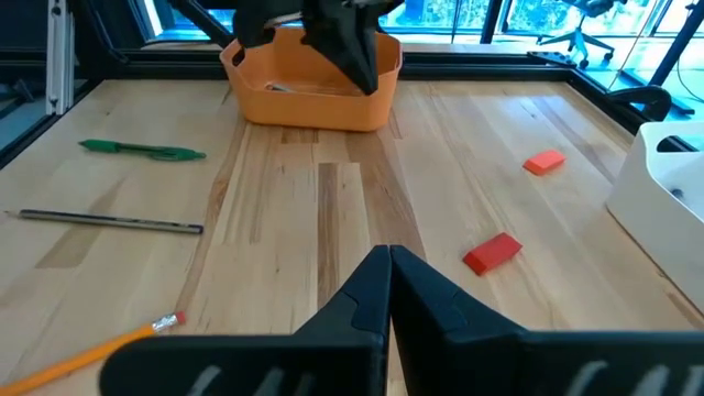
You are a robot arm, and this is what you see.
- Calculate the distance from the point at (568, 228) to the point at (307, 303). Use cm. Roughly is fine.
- The distance is about 24 centimeters.
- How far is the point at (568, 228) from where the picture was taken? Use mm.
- Close to 325 millimeters.
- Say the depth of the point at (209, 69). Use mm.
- It's 533 millimeters away.
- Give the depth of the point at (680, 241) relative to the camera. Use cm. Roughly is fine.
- Close to 27 centimeters.
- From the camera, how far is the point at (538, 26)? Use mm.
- The point at (538, 26) sits about 3368 millimeters away.
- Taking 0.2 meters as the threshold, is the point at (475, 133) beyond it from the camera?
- Yes.
